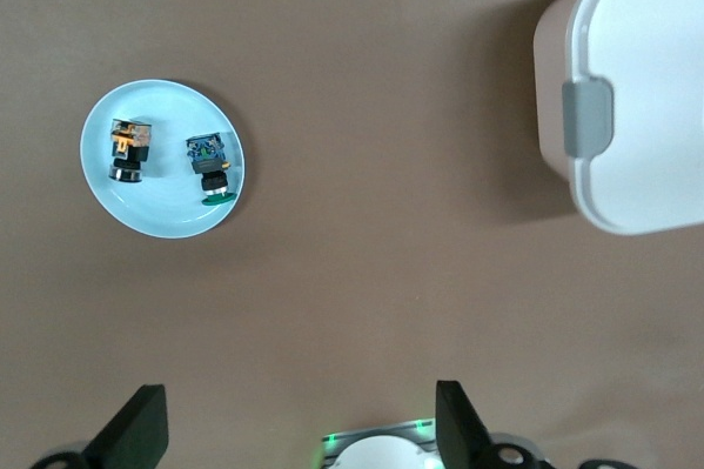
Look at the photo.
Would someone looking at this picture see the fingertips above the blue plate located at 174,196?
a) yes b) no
b) no
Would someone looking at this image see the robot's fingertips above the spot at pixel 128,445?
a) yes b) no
a) yes
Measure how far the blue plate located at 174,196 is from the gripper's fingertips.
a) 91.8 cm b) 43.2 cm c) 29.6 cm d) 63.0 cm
b) 43.2 cm
